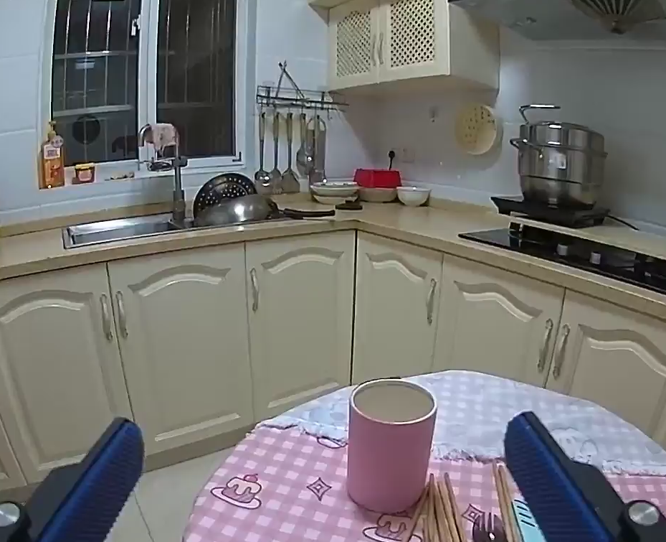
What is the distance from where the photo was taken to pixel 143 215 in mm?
1695

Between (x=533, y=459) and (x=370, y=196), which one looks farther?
(x=370, y=196)

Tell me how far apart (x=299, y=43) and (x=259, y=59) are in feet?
0.75

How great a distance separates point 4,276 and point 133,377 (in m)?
0.50

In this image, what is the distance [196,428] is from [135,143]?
1177 mm

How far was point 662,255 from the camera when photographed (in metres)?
0.85

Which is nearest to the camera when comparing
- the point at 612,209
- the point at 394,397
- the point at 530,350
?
the point at 394,397

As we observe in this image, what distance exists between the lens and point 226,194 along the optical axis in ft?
5.31

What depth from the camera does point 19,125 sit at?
4.240 feet

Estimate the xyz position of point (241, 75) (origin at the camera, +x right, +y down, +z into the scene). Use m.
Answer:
(-0.414, -0.899, 1.860)

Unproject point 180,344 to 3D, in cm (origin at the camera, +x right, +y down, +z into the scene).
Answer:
(-47.3, 22.3, 129.9)

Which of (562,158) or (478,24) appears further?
(478,24)

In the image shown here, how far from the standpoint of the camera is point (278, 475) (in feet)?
1.42

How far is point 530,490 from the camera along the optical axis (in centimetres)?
9.3

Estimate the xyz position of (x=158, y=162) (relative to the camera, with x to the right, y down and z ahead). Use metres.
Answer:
(-0.659, -0.419, 1.557)

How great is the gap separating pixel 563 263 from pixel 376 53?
1.22 metres

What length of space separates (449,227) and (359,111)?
1.02m

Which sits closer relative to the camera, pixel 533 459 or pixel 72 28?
pixel 533 459

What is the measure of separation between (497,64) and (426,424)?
1.66 m

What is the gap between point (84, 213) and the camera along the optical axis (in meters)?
1.55

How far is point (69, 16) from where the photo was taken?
1355 mm

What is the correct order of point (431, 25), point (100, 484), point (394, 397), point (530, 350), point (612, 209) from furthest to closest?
point (431, 25) > point (612, 209) > point (530, 350) > point (394, 397) > point (100, 484)

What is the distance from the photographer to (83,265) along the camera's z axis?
3.528 feet
